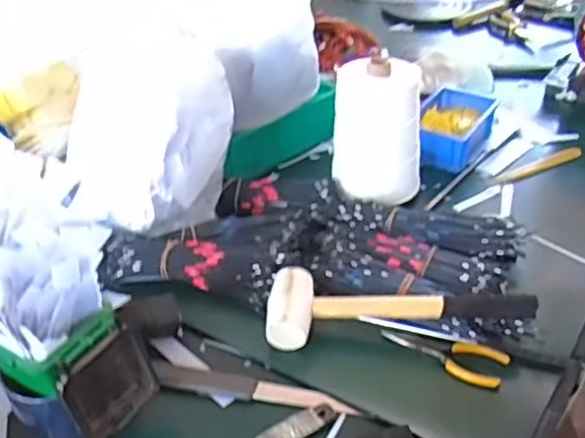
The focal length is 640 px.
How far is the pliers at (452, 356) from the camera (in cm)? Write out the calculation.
Edge pixels: (386, 339), (500, 377)
Real span across the line of sight: about 11.8 cm
Apparent span = sqrt((500 - 386)^2 + (377 - 339)^2) = 120 px
Distance from the camera = focal length * real span / apparent span = 640 * 11.8 / 120 = 62.9 cm
